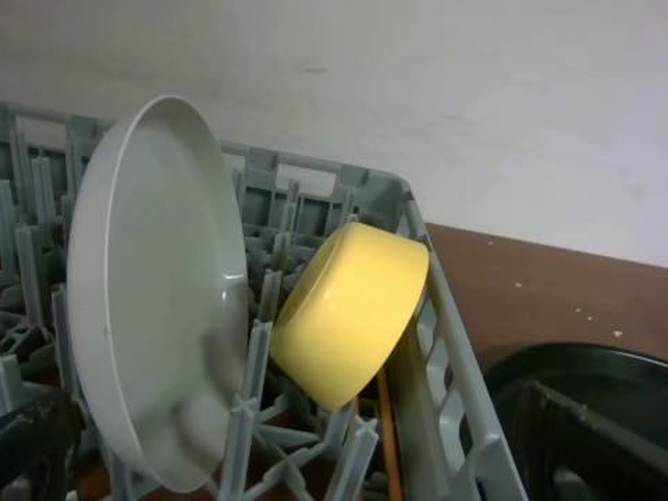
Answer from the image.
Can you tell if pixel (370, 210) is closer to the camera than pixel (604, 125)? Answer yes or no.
Yes

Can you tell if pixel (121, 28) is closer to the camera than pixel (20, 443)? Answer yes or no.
No

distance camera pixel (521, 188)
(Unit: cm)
62

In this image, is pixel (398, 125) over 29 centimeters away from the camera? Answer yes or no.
Yes

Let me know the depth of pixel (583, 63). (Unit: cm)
55

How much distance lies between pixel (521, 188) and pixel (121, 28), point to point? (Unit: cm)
55

